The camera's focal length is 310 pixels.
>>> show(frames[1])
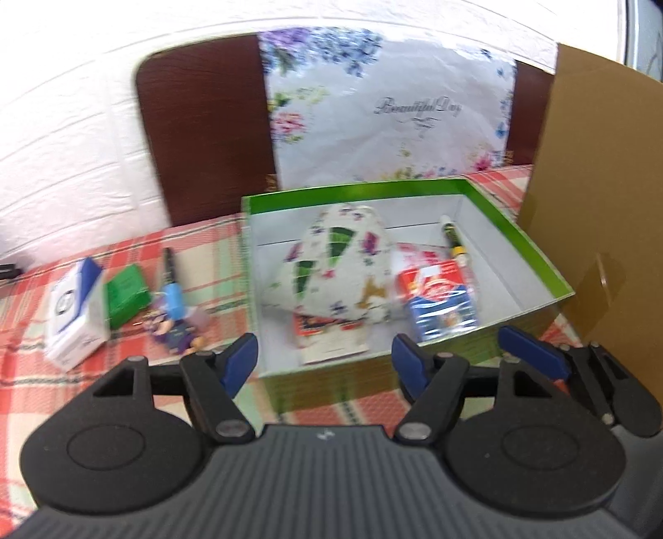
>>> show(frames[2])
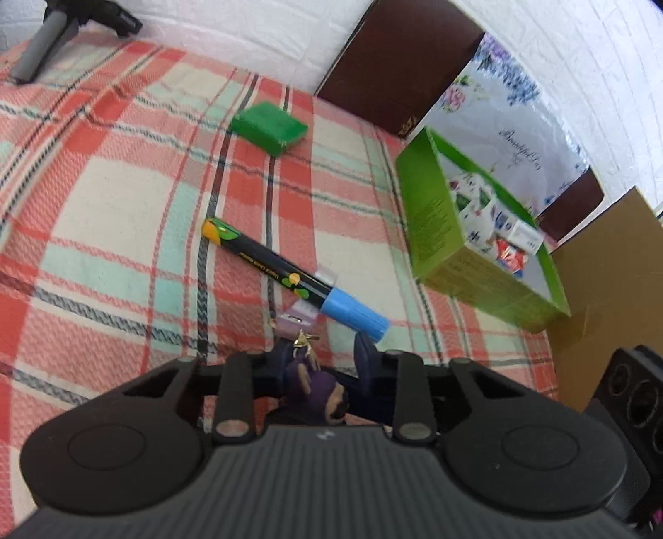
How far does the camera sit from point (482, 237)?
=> Around 12.4 inches
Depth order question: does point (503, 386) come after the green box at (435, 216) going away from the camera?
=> No
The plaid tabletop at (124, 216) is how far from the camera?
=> Around 6.8 inches
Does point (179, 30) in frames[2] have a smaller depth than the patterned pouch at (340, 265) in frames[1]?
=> No
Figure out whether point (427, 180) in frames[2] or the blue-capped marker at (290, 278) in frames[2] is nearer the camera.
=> The blue-capped marker at (290, 278) in frames[2]
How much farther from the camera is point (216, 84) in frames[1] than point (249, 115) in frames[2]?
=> 2.0 inches
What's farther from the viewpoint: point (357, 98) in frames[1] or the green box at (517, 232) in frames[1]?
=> Point (357, 98) in frames[1]
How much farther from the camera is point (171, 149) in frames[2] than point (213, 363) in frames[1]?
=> 4.7 inches
